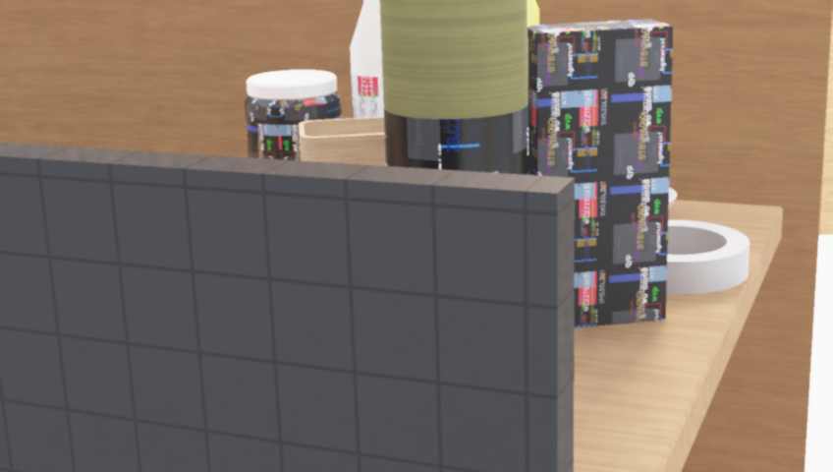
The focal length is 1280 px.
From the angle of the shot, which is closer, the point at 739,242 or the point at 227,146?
the point at 739,242

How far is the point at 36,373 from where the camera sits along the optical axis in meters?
0.479

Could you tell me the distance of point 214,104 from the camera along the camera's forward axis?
1631 millimetres

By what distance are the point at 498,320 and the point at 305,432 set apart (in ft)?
0.281

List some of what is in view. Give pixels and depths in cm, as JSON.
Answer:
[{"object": "box", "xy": [608, 155], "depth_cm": 81.3}]

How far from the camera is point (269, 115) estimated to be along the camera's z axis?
3.785 ft

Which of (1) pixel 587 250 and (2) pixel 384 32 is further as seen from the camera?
(1) pixel 587 250

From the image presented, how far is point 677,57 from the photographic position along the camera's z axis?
1397 mm

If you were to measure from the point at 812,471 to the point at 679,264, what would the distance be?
1575 millimetres

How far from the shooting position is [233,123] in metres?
1.628

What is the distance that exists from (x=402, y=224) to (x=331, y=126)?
0.699 metres

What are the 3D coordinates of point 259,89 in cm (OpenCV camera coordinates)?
(-14.1, -13.2, 115.6)

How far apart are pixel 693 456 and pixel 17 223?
118.7cm

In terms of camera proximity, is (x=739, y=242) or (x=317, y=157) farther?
(x=317, y=157)

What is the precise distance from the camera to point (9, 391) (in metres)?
0.486

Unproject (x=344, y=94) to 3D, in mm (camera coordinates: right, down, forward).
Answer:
(-88, -172, 1559)

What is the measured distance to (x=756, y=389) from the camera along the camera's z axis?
1.467m

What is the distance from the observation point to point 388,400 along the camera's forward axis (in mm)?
424
